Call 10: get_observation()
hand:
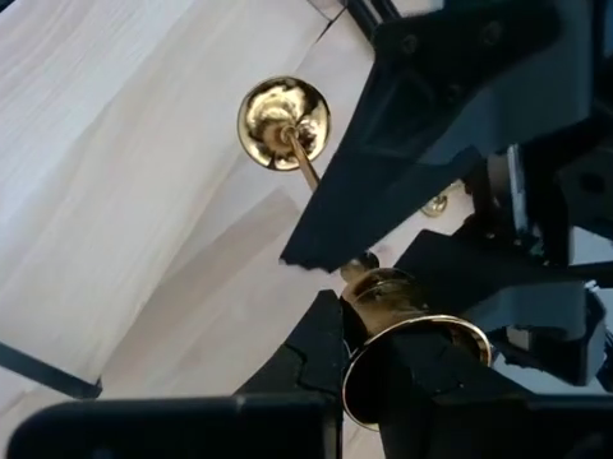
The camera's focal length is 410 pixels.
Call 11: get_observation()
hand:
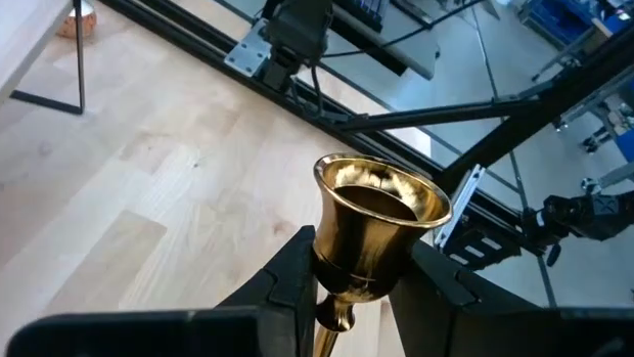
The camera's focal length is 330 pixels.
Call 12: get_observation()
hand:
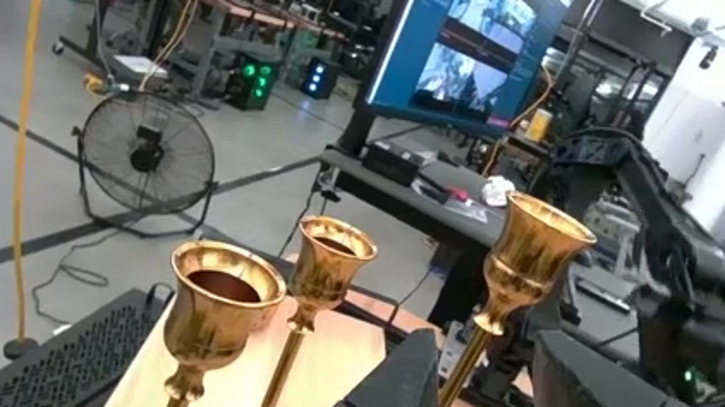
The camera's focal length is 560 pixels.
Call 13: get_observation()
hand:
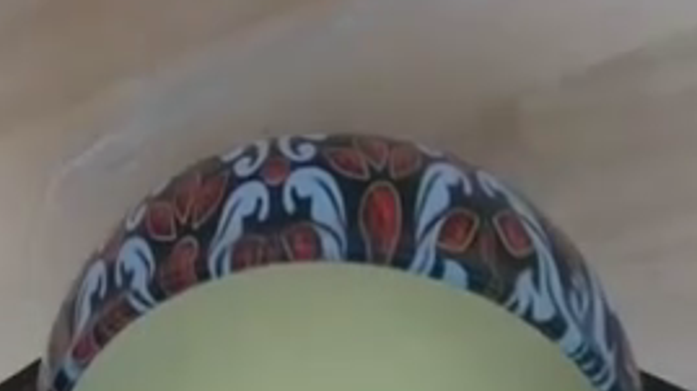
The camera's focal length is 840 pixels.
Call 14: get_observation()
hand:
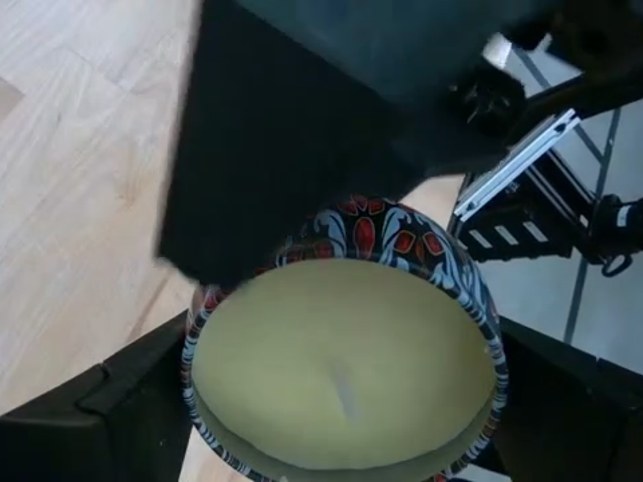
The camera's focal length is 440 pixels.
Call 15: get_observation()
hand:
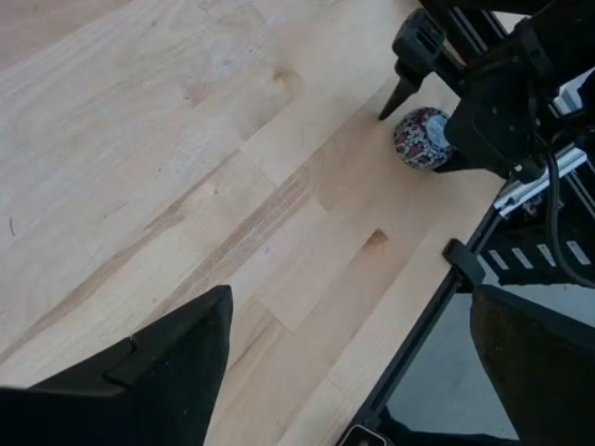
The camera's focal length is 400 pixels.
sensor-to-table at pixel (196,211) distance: 0.31 m
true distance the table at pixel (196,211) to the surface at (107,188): 0.06 m
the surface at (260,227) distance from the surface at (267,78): 0.13 m
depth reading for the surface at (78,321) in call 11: 0.03 m
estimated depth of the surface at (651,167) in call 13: 0.11 m
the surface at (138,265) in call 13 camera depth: 0.08 m
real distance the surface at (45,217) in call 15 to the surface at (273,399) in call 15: 0.21 m
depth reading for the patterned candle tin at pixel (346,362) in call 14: 0.08 m
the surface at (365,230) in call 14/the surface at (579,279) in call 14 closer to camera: the surface at (365,230) in call 14
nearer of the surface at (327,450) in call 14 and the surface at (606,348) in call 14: the surface at (327,450) in call 14
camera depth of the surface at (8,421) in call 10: 0.37 m
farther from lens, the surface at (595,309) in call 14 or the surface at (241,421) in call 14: the surface at (595,309) in call 14
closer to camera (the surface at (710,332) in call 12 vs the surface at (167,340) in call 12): the surface at (167,340) in call 12
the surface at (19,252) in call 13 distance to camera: 0.12 m
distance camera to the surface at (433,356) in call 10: 0.07 m
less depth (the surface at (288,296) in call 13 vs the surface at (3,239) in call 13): the surface at (288,296) in call 13
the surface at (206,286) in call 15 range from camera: 0.30 m
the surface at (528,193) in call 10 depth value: 0.14 m
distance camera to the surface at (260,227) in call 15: 0.33 m
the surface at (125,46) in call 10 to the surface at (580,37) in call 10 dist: 0.33 m
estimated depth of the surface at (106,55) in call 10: 0.32 m
